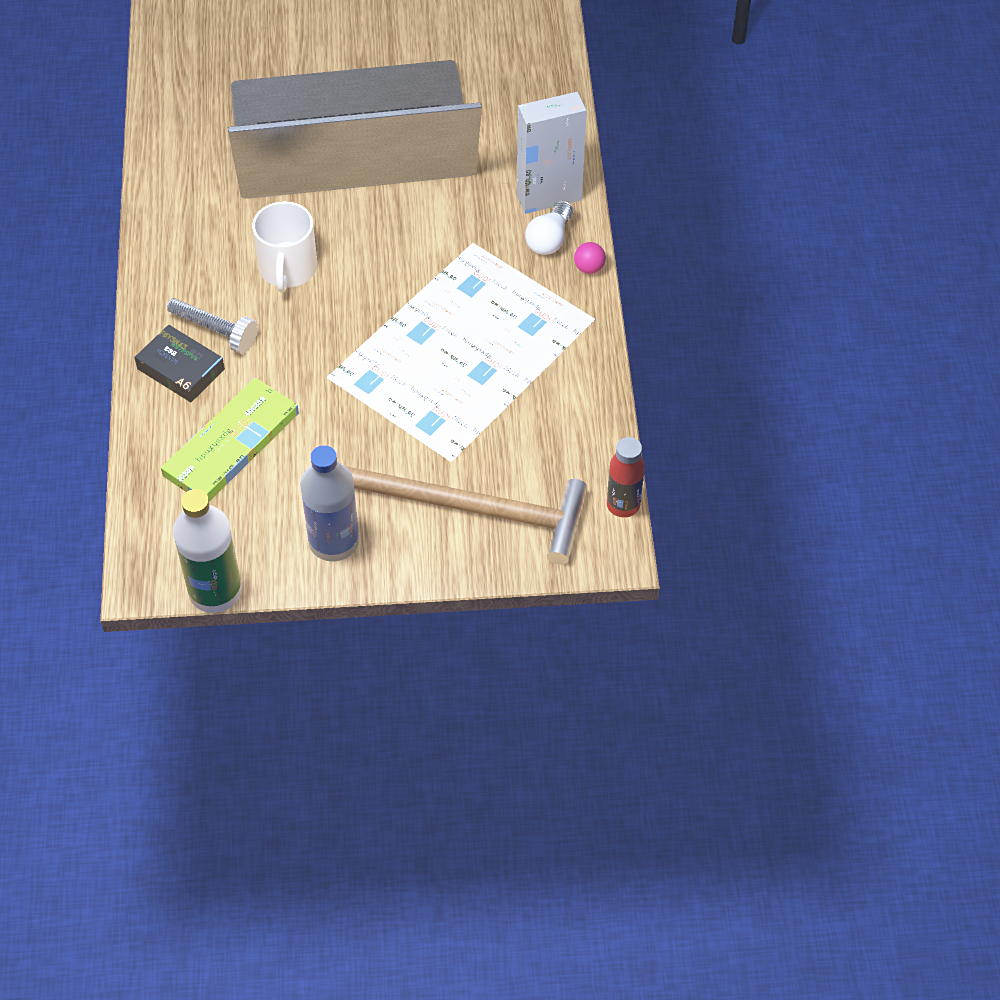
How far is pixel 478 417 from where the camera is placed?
250.1 centimetres

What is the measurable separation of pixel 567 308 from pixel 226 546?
618 millimetres

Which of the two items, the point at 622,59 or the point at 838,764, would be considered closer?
the point at 838,764

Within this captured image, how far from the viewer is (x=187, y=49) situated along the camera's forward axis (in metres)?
2.87

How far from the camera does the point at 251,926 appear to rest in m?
2.98

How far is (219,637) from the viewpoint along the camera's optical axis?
10.678 ft

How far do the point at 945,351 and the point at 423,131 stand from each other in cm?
138.8

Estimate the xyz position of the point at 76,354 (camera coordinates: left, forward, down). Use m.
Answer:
(0.775, 3.583, -0.266)

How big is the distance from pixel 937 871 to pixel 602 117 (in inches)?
66.03

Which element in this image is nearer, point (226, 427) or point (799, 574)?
point (226, 427)

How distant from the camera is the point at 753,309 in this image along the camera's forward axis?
11.968ft

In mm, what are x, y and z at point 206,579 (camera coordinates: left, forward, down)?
(341, 2276, 92)

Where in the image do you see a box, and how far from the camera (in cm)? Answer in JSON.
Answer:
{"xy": [550, 151], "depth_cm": 260.6}

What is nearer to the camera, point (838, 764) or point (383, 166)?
point (383, 166)

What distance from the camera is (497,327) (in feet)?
8.47

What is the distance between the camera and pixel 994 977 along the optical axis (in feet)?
9.63

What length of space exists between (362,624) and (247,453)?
0.87m

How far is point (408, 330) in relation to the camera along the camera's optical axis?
2.58m
